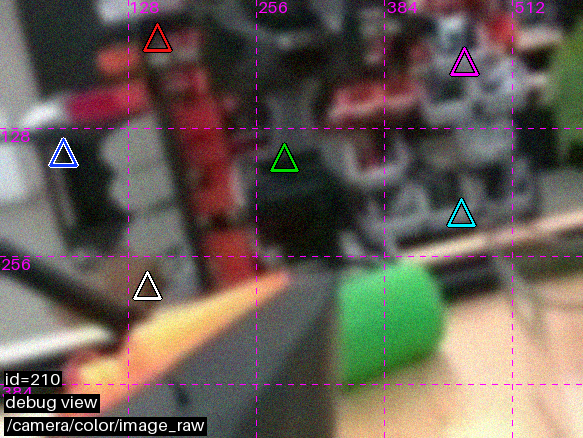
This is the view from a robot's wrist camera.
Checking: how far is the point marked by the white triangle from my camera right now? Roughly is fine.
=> I'd say 10 ft.
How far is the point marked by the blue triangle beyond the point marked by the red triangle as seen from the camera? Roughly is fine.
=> 3 ft.
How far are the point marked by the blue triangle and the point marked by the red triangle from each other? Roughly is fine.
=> They're about 4 ft apart.
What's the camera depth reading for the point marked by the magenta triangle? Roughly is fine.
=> About 7 ft.
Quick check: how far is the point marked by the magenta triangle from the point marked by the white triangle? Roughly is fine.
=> They're about 5 ft apart.
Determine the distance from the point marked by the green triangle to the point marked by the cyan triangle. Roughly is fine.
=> Roughly 5 ft.
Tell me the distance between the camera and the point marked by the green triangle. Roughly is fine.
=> It's 2 ft away.
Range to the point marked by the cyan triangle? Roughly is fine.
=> Roughly 8 ft.
